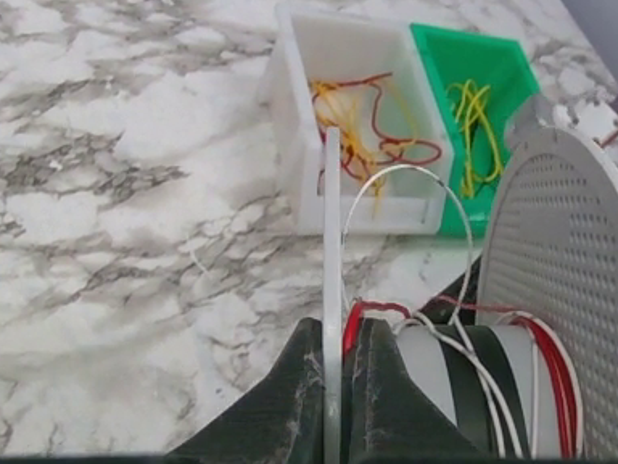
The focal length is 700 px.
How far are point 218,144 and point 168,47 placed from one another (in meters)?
0.103

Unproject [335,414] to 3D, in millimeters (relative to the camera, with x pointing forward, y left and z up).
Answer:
(95, -4, -25)

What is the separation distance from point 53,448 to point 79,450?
0.045 feet

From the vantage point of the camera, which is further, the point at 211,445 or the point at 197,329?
the point at 197,329

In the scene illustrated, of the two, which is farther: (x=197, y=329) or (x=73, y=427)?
(x=197, y=329)

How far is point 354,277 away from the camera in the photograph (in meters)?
0.541

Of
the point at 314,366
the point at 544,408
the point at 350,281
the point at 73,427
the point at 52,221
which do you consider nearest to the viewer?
the point at 314,366

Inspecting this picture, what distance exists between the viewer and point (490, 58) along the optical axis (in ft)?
2.099

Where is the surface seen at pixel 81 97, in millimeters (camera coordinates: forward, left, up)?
(545, 169, 101)

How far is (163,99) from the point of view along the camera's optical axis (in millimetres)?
572

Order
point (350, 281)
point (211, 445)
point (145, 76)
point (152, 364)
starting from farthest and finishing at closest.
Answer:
1. point (145, 76)
2. point (350, 281)
3. point (152, 364)
4. point (211, 445)

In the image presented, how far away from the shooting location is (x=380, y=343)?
4.80 inches

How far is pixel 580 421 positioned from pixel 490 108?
0.534m

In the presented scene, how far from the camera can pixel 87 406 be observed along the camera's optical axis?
16.93 inches

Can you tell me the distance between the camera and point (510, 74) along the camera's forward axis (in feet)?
2.100

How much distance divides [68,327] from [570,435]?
35.2 cm

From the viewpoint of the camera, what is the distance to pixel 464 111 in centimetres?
65.8

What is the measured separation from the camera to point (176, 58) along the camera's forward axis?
59.8cm

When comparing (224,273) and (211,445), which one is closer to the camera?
(211,445)

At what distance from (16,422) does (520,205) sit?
326 millimetres

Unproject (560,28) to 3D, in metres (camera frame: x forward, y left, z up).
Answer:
(0.833, -0.310, 0.251)

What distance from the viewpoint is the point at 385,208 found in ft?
1.744

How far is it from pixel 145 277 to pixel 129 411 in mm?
93
